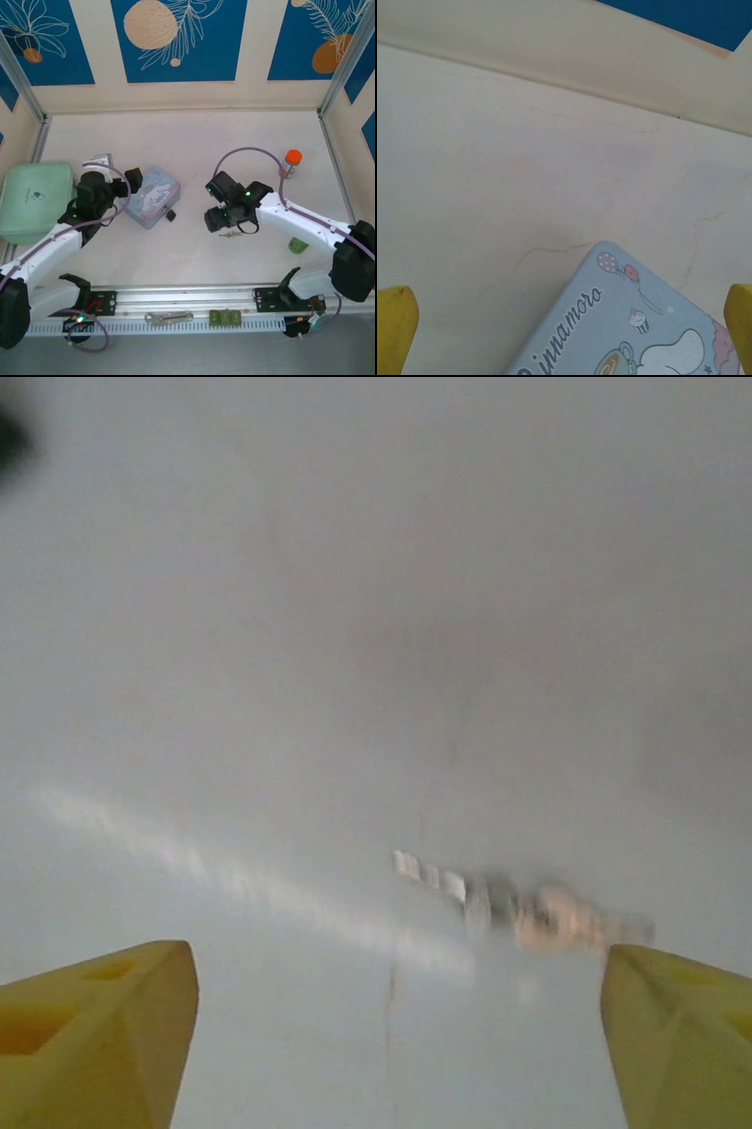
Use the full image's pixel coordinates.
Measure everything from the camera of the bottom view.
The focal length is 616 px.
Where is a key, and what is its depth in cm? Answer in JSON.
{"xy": [527, 907], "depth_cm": 18.8}
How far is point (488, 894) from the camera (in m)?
0.19
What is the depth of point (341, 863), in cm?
18.9
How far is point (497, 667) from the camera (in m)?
0.18
